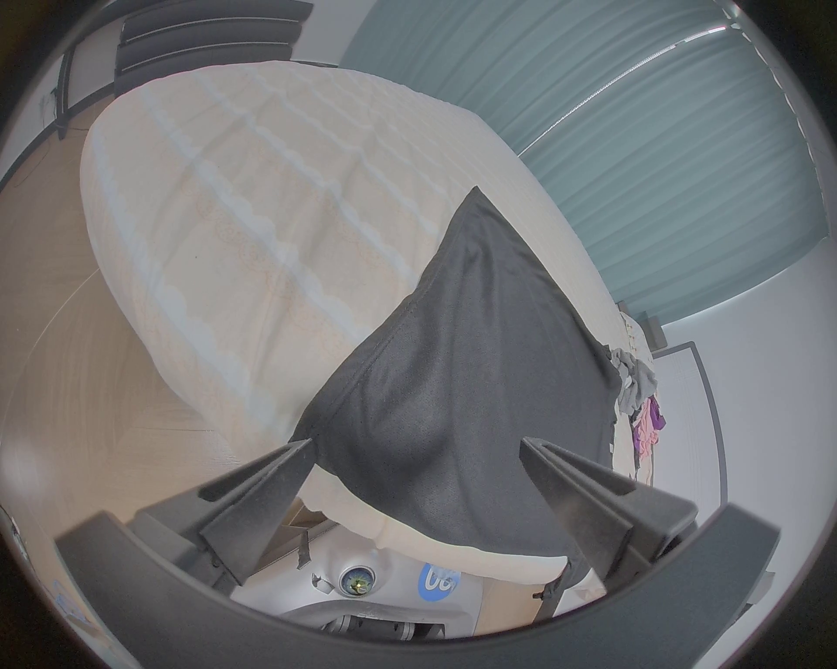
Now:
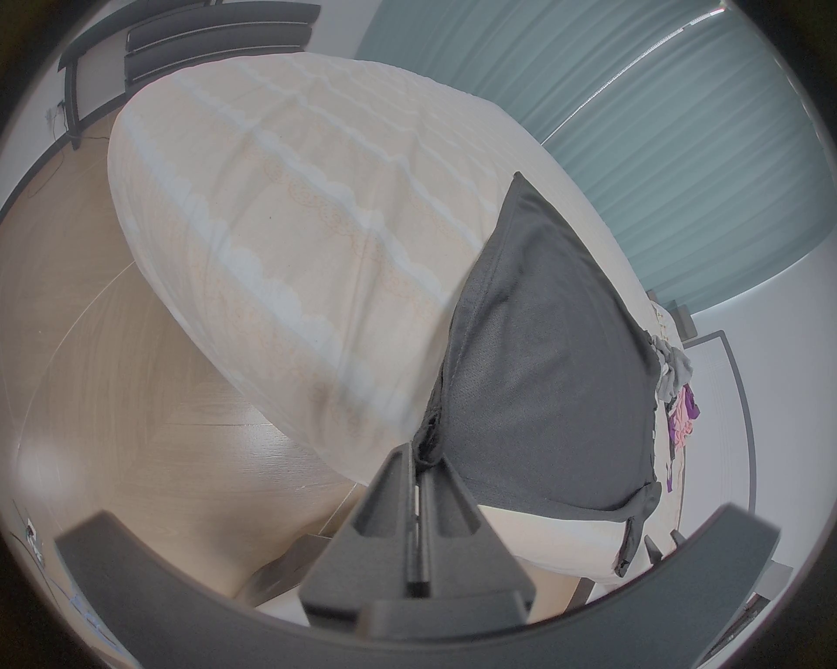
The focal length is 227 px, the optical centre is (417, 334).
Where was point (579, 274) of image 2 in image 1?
[529, 292]
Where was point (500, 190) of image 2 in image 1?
[448, 208]
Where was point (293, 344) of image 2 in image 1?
[210, 375]
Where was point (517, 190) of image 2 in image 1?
[470, 207]
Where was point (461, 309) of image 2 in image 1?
[369, 341]
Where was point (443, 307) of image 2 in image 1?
[352, 339]
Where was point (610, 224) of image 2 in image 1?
[583, 237]
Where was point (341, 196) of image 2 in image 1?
[263, 230]
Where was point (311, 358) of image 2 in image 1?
[224, 387]
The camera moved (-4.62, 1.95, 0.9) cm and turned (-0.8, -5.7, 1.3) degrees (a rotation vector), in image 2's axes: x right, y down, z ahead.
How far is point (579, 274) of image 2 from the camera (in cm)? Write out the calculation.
Same point in image 1: (529, 292)
Lens distortion: too large to triangulate
Estimated depth ≈ 29.9 cm
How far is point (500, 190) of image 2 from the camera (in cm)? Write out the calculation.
Same point in image 1: (448, 208)
Lens distortion: too large to triangulate
Estimated depth ≈ 25.8 cm
